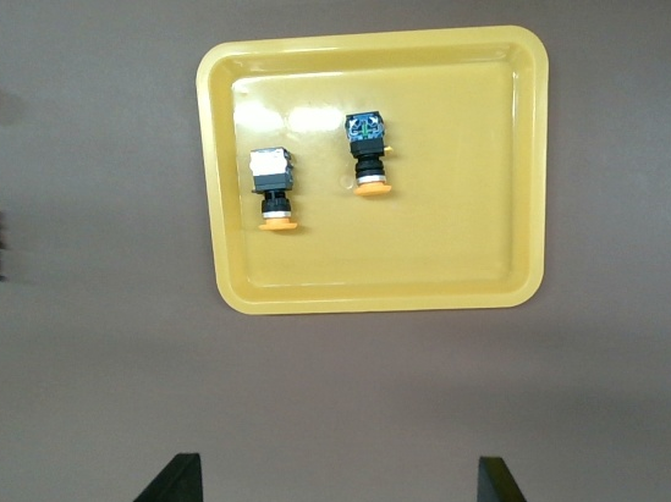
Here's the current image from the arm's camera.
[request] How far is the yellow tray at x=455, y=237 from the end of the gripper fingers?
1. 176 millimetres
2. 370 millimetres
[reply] 2.
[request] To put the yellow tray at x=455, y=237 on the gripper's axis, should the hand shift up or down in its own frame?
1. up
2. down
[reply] 1.
